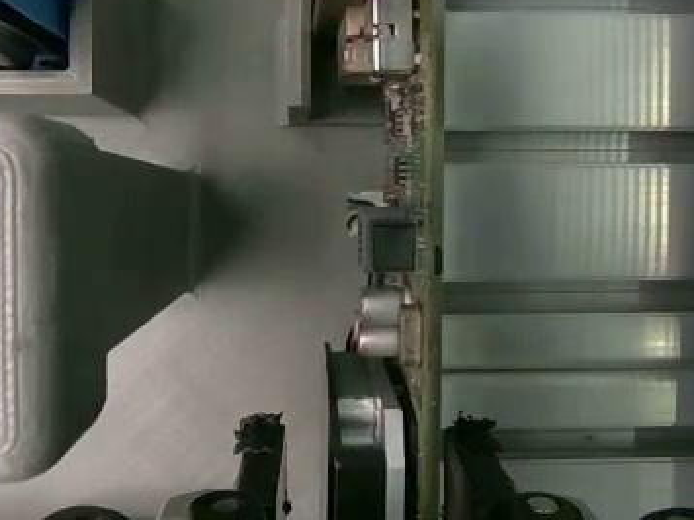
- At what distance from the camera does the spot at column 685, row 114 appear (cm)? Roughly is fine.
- 20 cm
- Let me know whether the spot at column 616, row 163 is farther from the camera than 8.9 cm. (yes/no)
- yes
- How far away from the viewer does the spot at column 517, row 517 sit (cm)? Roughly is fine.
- 11 cm
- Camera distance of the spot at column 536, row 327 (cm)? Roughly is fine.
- 21 cm
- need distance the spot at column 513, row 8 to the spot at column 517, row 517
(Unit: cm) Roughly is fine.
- 14 cm
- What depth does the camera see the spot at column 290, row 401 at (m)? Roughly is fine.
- 0.20 m
